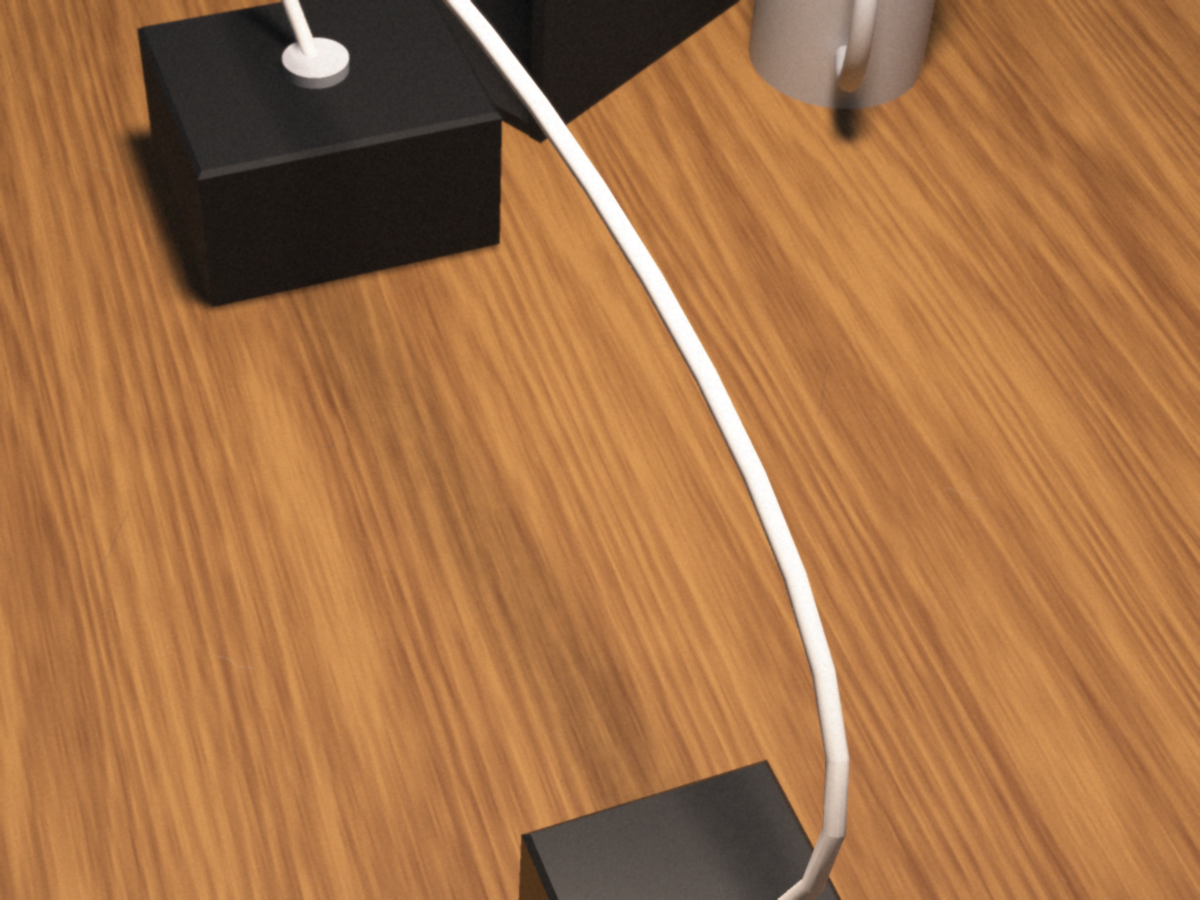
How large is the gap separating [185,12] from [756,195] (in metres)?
0.269

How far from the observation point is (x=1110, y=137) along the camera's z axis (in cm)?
88.8

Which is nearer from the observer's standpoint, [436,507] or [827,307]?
[436,507]

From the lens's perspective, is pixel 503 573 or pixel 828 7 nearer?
pixel 503 573

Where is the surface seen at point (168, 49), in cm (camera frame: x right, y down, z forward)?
(-16.3, -15.1, 79.1)

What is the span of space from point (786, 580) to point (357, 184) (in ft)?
1.036

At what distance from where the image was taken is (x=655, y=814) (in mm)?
590

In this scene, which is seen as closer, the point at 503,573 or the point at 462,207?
the point at 503,573

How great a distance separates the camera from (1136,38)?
939 millimetres

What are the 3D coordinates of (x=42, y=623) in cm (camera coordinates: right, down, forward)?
(-18.2, 5.7, 68.4)

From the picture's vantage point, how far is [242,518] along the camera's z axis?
0.719 m

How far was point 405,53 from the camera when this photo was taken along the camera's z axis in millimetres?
797

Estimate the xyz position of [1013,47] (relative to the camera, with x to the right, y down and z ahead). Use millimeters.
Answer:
(183, -178, 930)

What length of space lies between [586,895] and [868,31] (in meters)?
0.394

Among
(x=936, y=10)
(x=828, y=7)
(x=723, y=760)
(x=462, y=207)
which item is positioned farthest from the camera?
(x=936, y=10)

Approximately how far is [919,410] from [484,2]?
29.1cm

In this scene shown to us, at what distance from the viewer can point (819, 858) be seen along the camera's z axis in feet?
1.712

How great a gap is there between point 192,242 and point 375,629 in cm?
19.4

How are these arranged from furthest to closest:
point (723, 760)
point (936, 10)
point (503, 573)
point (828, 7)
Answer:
point (936, 10) > point (828, 7) > point (503, 573) > point (723, 760)

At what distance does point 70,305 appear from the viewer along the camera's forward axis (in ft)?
2.583

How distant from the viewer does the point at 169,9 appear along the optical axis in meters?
0.919

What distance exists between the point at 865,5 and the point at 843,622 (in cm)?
25.8

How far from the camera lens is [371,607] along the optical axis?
2.281ft
